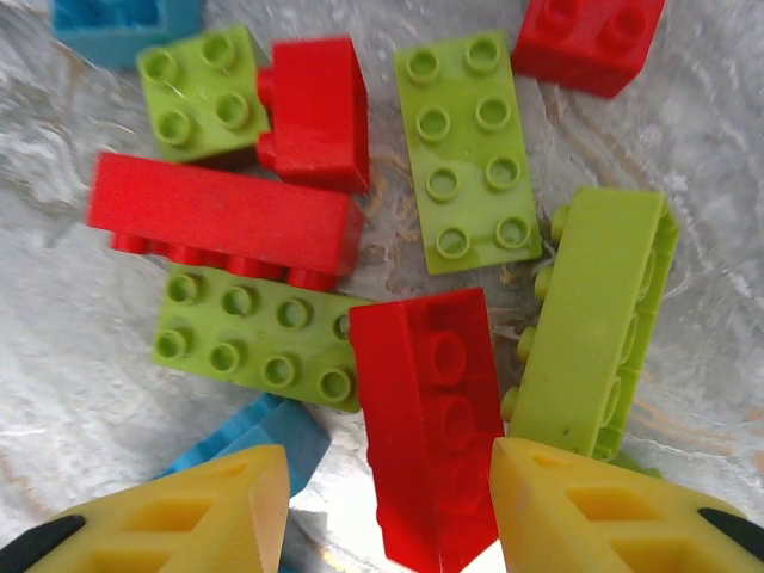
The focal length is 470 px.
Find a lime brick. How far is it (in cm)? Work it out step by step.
Pixel: (470, 173)
Edges: (448, 40), (486, 265)
Size in the image = √((486 - 448)² + (265 - 40)²) = 228 px
Physical size ≈ 6.2 cm
Depth = focal length · physical size / size in the image = 470 · 6.2 / 228 = 12.8 cm
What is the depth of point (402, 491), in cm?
10.3
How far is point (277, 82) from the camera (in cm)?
11.0
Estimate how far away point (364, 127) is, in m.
0.13
